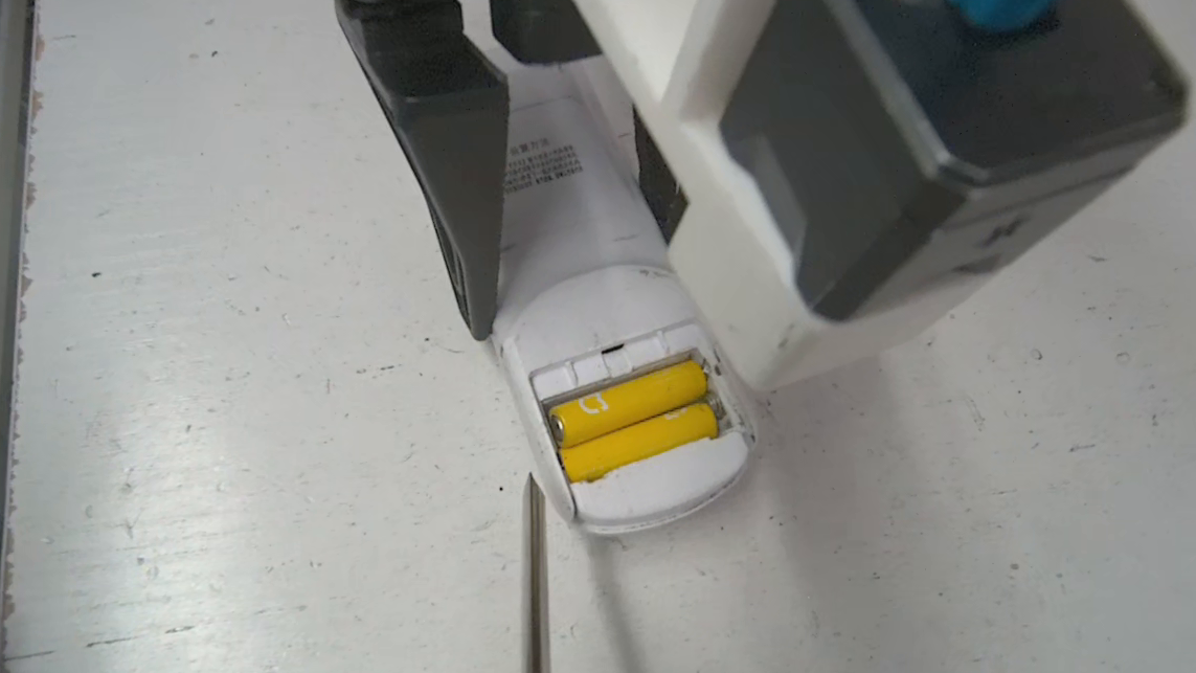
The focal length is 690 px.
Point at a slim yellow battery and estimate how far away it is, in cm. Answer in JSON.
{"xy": [644, 397], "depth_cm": 17.0}
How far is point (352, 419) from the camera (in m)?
0.198
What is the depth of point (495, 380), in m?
0.205
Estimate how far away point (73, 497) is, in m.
0.184
